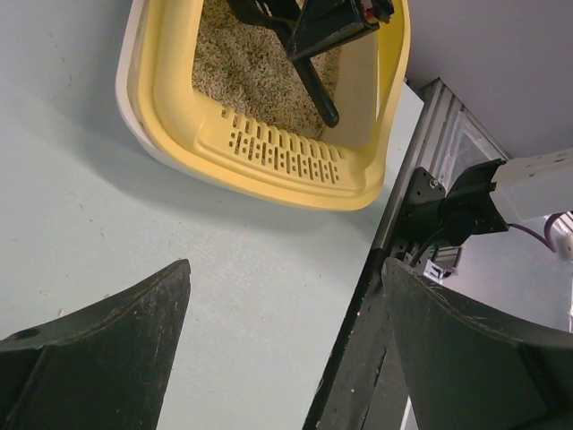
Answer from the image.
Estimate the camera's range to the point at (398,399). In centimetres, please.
44.7cm
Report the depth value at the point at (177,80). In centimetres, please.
27.6cm
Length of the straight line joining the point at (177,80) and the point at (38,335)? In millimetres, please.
248mm
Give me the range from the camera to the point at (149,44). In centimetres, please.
29.1cm
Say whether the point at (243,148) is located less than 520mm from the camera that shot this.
yes
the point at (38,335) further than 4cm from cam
yes
